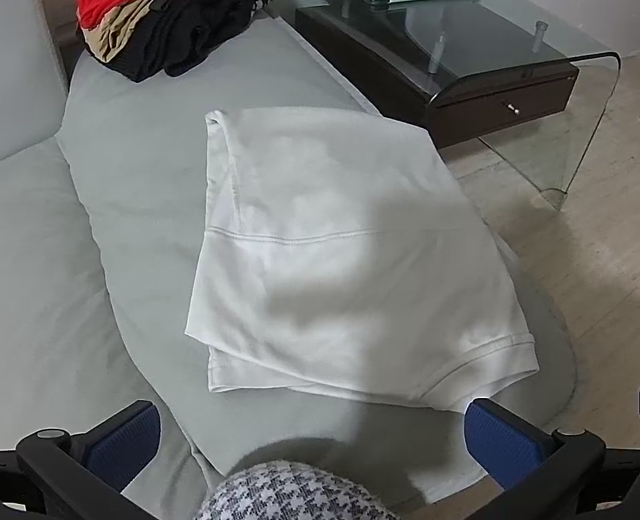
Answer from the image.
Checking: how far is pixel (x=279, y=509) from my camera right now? 230 mm.
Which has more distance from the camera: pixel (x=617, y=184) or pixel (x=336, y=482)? Pixel (x=617, y=184).
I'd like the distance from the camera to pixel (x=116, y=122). 499 mm.
